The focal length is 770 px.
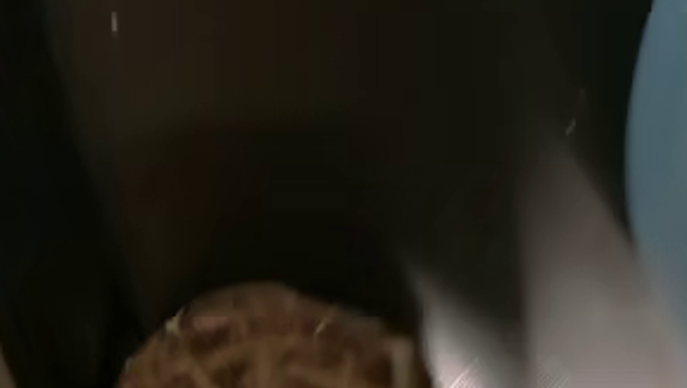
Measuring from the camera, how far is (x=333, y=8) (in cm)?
9.0

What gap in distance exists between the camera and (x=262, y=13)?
3.53 inches

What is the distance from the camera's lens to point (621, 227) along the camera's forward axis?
99 mm

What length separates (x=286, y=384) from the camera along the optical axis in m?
0.085

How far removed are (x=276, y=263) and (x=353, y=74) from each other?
0.083 ft

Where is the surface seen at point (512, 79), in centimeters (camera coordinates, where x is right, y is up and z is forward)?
(2.0, 1.3, 9.3)

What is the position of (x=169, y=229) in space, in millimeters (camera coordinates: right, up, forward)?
(-22, -5, 97)

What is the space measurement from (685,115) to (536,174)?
0.019m

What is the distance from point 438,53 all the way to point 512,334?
3.9cm

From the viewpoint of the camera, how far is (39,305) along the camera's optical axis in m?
0.099

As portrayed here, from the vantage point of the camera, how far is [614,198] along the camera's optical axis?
9.8 centimetres

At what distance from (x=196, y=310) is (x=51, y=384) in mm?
28

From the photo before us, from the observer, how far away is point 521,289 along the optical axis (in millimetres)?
101

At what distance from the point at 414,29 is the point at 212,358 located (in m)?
0.044

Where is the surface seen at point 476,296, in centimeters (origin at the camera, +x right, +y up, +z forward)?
(1.8, -1.4, 10.1)

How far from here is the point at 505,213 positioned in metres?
0.098

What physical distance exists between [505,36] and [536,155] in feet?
0.049

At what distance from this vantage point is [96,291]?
0.098 metres
